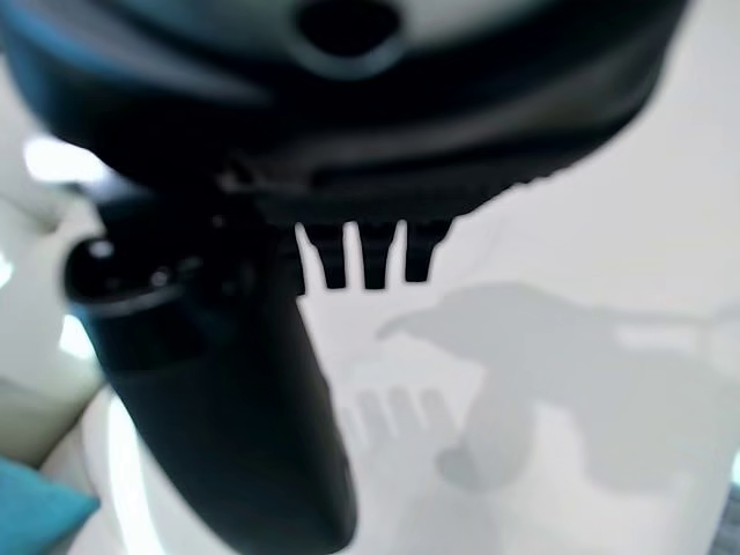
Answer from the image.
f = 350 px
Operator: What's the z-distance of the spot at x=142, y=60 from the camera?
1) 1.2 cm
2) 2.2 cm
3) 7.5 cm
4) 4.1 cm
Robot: 4
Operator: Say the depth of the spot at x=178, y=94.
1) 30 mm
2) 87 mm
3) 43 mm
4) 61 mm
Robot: 3
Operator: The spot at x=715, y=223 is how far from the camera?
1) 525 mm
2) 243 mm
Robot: 2
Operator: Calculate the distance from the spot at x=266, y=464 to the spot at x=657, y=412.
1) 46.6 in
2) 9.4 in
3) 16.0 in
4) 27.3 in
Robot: 2
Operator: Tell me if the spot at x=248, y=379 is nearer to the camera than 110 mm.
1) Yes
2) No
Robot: 1
